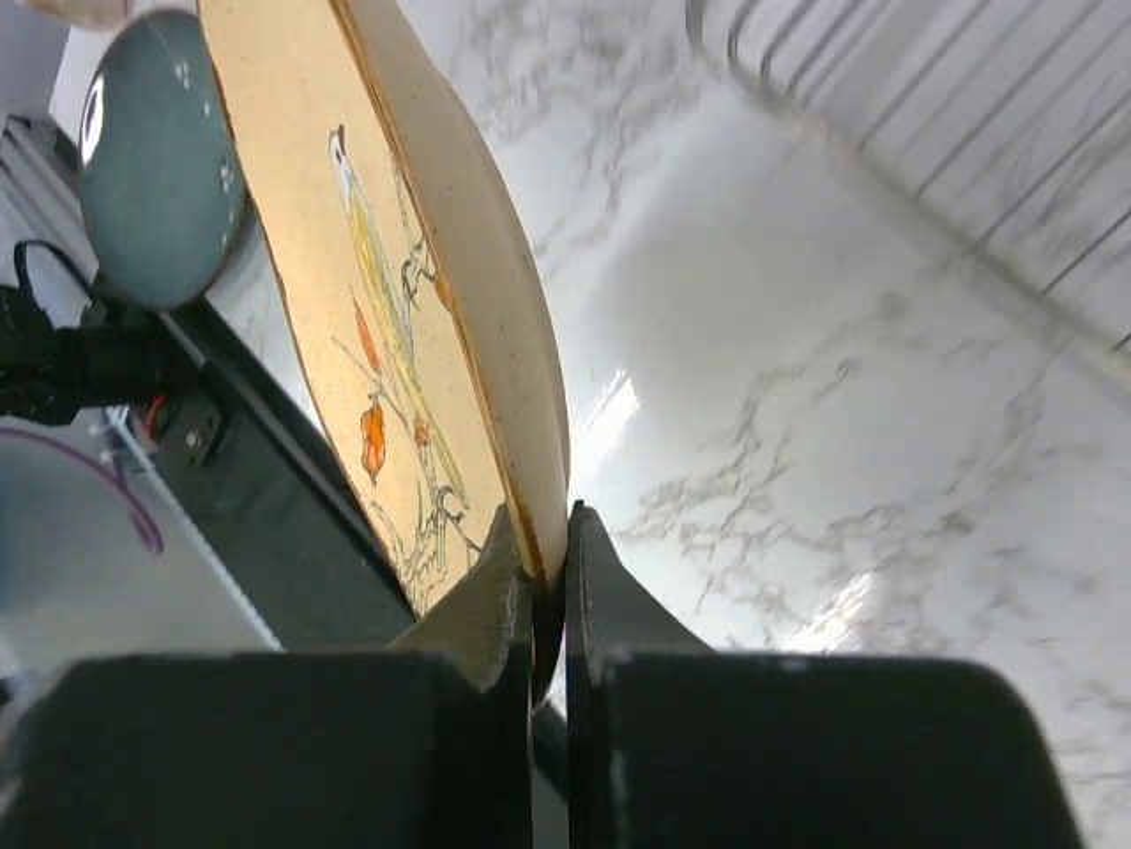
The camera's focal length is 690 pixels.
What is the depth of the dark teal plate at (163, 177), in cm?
52.6
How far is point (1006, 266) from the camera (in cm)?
27.7
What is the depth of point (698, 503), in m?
0.349
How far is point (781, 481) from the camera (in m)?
0.328
